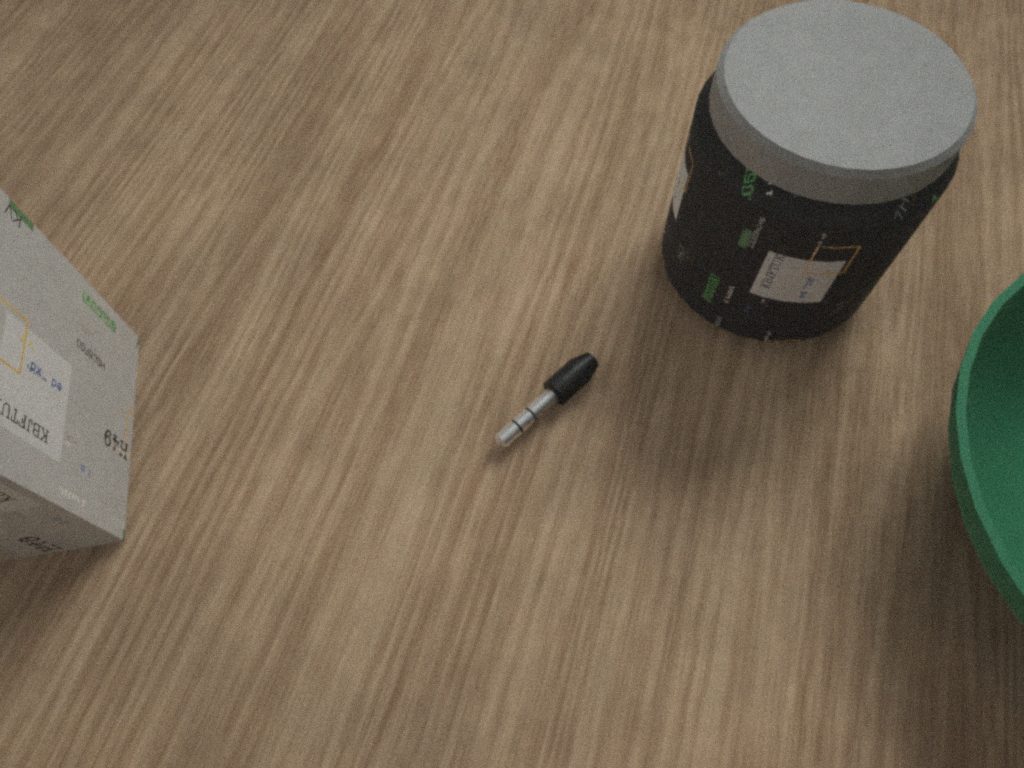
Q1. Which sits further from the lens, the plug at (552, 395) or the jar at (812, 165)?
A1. The plug.

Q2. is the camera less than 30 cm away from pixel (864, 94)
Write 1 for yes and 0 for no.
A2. 1

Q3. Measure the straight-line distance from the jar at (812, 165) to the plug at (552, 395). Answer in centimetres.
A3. About 12.2 cm.

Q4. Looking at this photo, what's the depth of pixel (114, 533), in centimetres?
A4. About 26.3 cm.

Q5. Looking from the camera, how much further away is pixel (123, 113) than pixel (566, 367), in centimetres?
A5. About 8.6 cm.

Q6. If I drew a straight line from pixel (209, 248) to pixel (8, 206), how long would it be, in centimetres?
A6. About 10.3 cm.

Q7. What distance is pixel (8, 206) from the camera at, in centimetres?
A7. About 23.1 cm.

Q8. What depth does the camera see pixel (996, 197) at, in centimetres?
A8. About 33.6 cm.

